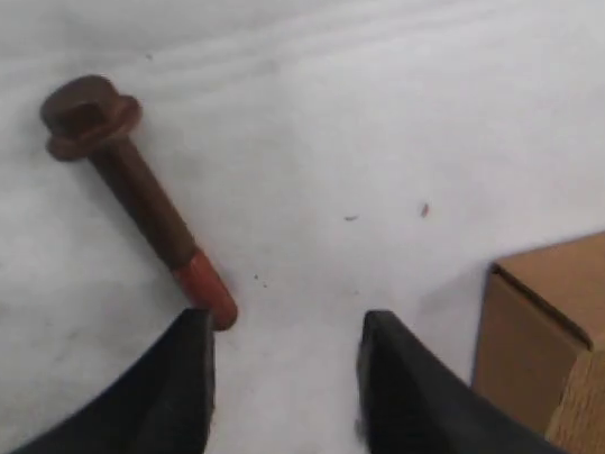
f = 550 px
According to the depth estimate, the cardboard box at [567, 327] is 163 mm from the camera.
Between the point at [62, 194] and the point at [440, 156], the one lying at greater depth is the point at [440, 156].
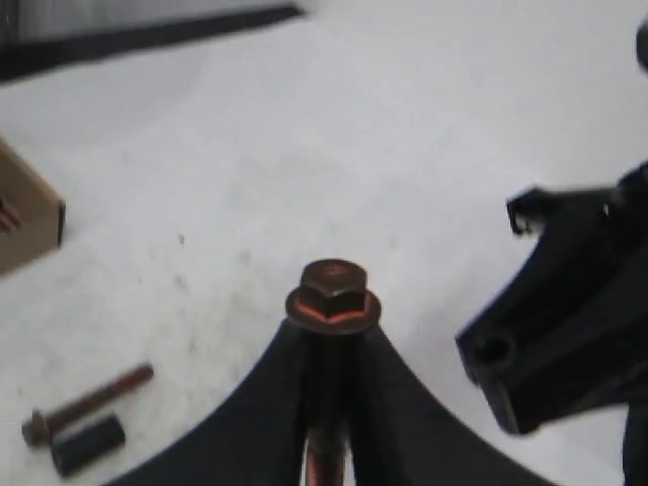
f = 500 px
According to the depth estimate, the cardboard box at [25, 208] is 349 mm from the camera.
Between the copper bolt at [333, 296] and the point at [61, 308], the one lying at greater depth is the point at [61, 308].
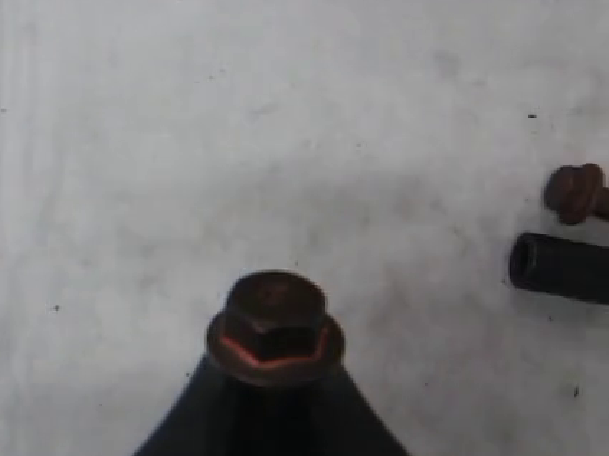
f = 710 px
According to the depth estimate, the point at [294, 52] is 232 mm from the camera.
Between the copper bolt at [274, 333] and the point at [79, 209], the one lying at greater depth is the point at [79, 209].
